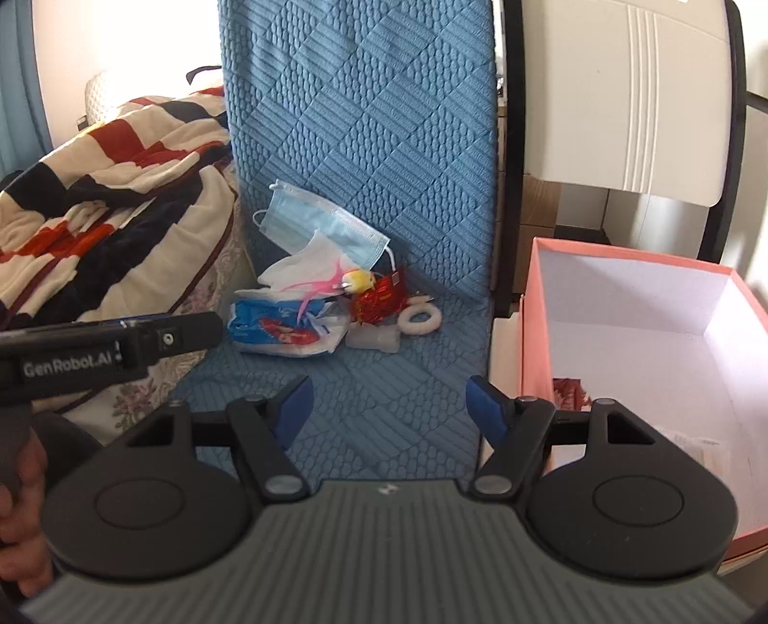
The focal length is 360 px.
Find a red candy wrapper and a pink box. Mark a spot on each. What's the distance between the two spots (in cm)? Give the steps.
Red candy wrapper: pixel (385, 300), depth ≈ 44.2 cm
Pink box: pixel (667, 336), depth ≈ 37.3 cm
Difference across the image ≈ 38.4 cm
Depth difference = 44.2 - 37.3 = 6.9 cm
Total distance = √(difference across the image² + depth difference²) = √(38.4² + 6.9²) = 39.0 cm
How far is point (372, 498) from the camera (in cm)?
5.3
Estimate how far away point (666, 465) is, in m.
0.05
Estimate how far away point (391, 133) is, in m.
0.36
